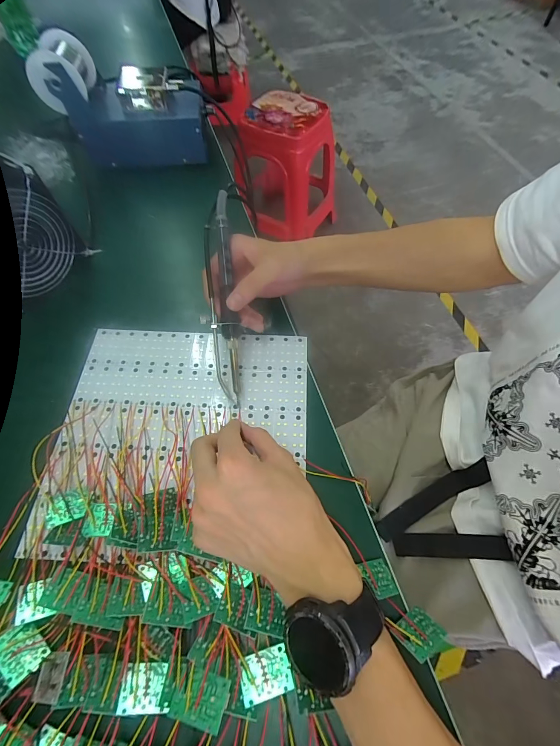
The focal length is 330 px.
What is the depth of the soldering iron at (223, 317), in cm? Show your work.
Edge pixels: (230, 186), (233, 407)
True span parallel to the image plane: about 21.8 cm
Span in the image = sqrt((233 - 230)^2 + (407 - 186)^2) = 221 px
Depth = focal length * true span / span in the image = 330 * 21.8 / 221 = 32.6 cm
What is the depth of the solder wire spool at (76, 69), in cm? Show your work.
Edge pixels: (35, 48), (87, 100)
True span parallel to the image plane: about 9.7 cm
Span in the image = sqrt((87 - 35)^2 + (100 - 48)^2) = 74 px
Depth = focal length * true span / span in the image = 330 * 9.7 / 74 = 43.3 cm
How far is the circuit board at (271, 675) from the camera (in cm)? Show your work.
Edge pixels: (240, 684), (290, 666)
True span parallel to the image plane: about 3.7 cm
Span in the image = sqrt((290 - 240)^2 + (684 - 666)^2) = 53 px
Depth = focal length * true span / span in the image = 330 * 3.7 / 53 = 23.0 cm
